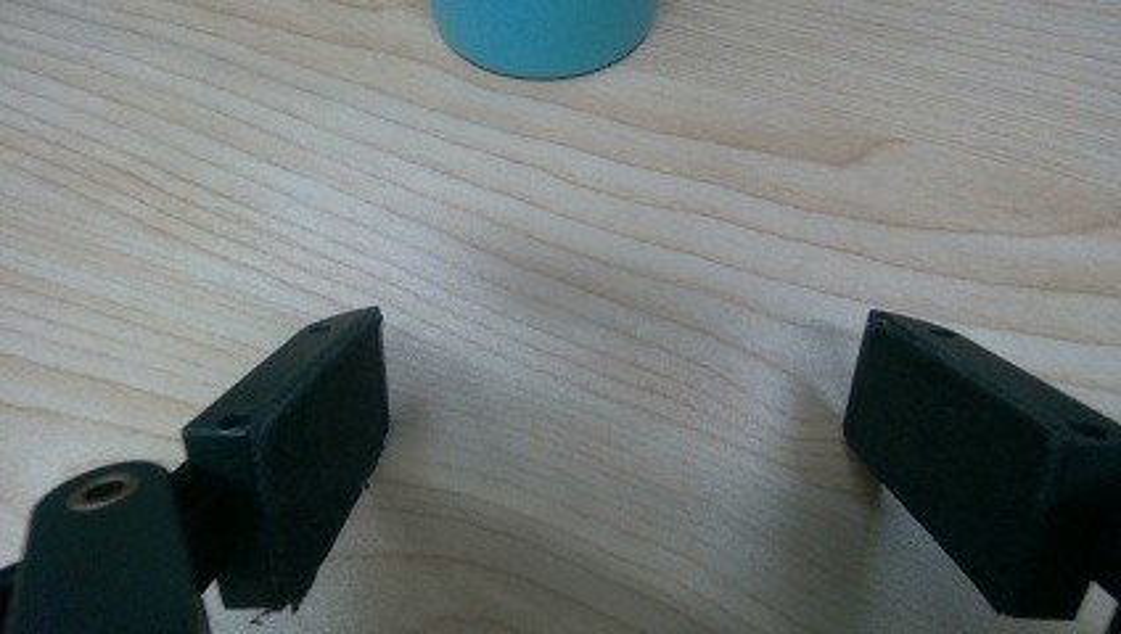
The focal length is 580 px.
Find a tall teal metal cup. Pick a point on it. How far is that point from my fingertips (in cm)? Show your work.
Where the fingertips would meet: pixel (605, 350), depth ~ 11.2 cm
Tall teal metal cup: pixel (527, 38), depth ~ 13.1 cm
Ahead = object depth - fingertip depth = 13.1 - 11.2 = 1.9 cm
Right of the fingertips ~ -1.6 cm
Down from the fingertips ~ -7.0 cm
Straight-line distance = sqrt(ahead**2 + right**2 + down**2) = sqrt(1.9**2 + (-1.6)**2 + (-7.0)**2) = 7.4 cm
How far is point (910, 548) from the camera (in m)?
0.092
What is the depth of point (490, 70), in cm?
14.4
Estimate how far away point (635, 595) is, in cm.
8.9
